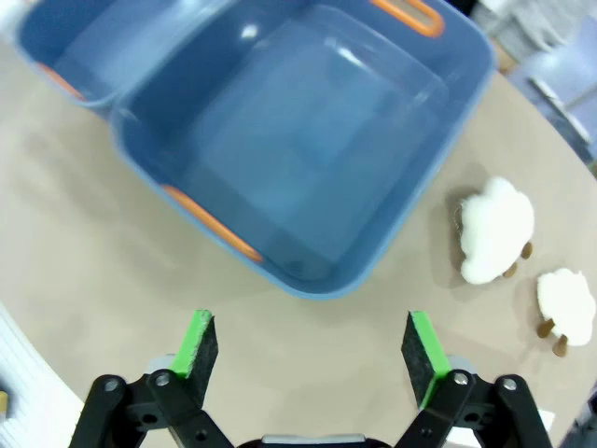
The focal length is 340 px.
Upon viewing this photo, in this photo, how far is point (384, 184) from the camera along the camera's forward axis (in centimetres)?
29.7

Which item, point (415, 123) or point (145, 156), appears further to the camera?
point (415, 123)

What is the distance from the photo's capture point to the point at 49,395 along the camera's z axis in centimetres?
103.0

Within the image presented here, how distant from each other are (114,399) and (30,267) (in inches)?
12.10

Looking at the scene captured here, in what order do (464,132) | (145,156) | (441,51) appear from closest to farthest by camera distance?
(145,156), (441,51), (464,132)

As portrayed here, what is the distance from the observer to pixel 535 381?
0.286 metres

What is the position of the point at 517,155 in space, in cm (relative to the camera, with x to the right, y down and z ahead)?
(24.4, -8.4, 31.5)

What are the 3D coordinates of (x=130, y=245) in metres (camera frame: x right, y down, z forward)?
(-0.157, 0.014, 0.284)

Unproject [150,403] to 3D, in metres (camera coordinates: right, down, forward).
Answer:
(-0.044, 0.051, 0.083)

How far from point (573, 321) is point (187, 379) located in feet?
1.210

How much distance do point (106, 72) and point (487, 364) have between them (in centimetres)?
50.5

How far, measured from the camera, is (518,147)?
316 millimetres

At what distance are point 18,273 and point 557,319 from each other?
1.904 ft

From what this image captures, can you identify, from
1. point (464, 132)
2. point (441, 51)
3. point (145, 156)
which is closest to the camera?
point (145, 156)

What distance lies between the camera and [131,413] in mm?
82

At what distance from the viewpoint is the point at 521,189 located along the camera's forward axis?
31.0cm

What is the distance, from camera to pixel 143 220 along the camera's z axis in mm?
287

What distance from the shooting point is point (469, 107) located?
0.208m

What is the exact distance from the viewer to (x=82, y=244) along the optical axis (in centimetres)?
28.1

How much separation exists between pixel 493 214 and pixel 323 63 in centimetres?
21.7

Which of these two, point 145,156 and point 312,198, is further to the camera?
point 312,198

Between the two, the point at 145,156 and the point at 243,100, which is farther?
the point at 243,100

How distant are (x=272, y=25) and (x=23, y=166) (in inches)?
12.44
